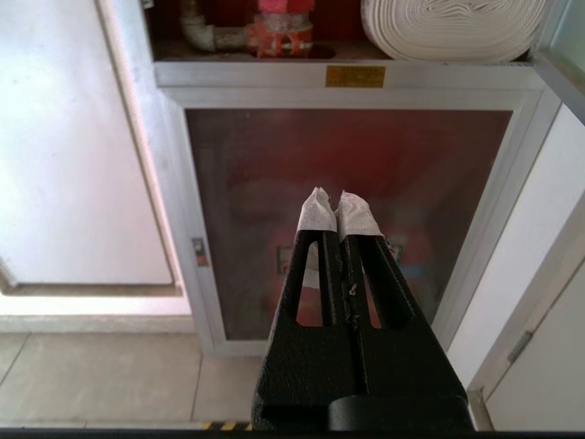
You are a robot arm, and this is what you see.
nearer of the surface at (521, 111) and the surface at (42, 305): the surface at (521, 111)
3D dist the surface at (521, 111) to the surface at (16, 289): 147.5 cm
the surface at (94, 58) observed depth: 80.6 cm
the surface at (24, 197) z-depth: 103.8 cm
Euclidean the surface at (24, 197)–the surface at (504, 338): 122.5 cm
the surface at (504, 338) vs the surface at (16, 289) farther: the surface at (16, 289)
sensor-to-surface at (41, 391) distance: 119.6 cm
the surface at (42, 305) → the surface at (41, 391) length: 26.7 cm
